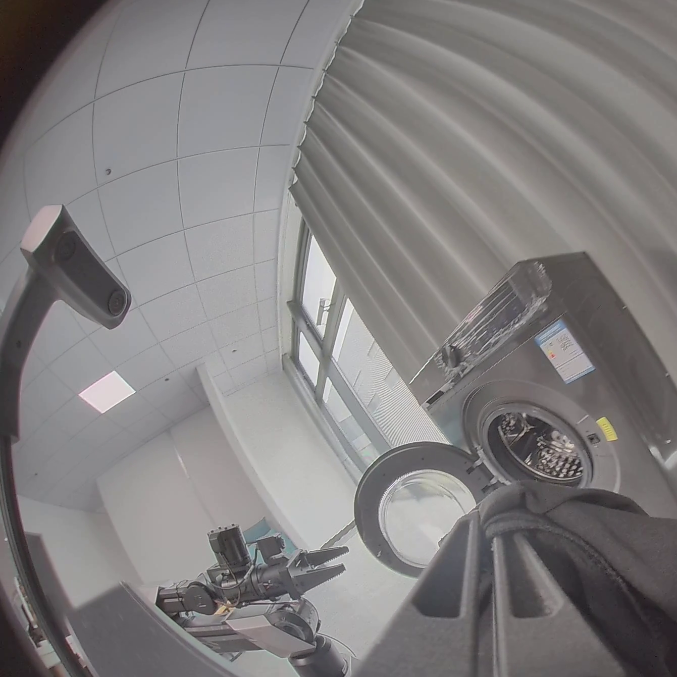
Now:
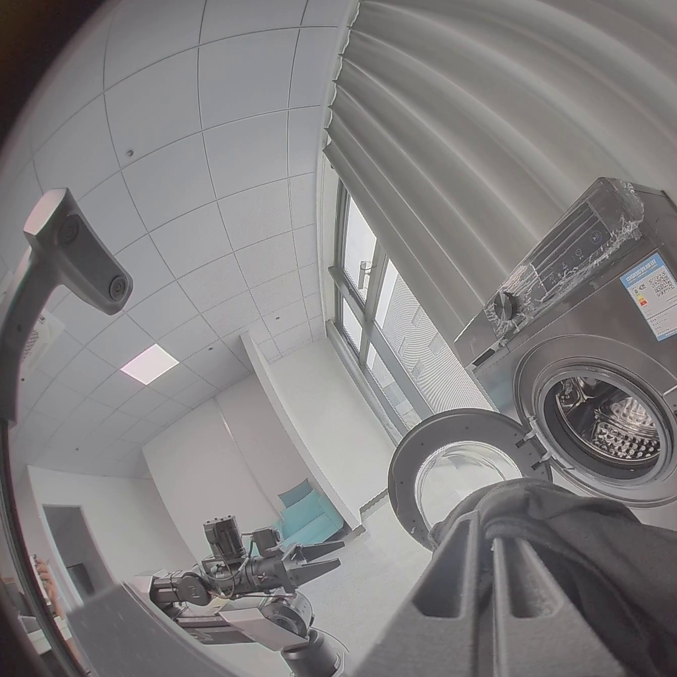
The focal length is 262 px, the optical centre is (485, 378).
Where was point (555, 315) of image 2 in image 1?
[489, 365]
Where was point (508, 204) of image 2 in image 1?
[457, 257]
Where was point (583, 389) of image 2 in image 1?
[526, 420]
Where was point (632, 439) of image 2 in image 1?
[568, 461]
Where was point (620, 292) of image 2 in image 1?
[535, 348]
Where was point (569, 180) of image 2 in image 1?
[507, 240]
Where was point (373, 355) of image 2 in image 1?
[329, 389]
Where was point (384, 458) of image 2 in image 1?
[343, 493]
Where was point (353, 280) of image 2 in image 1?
[311, 316]
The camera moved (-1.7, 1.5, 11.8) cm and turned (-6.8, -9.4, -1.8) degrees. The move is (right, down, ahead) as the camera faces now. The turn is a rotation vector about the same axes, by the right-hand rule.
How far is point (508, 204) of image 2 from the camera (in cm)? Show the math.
Same point in image 1: (457, 257)
Lens distortion: too large to triangulate
Depth by eye ≈ 84.9 cm
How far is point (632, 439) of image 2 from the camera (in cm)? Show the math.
Same point in image 1: (568, 461)
Lens distortion: too large to triangulate
Depth by eye ≈ 64.5 cm
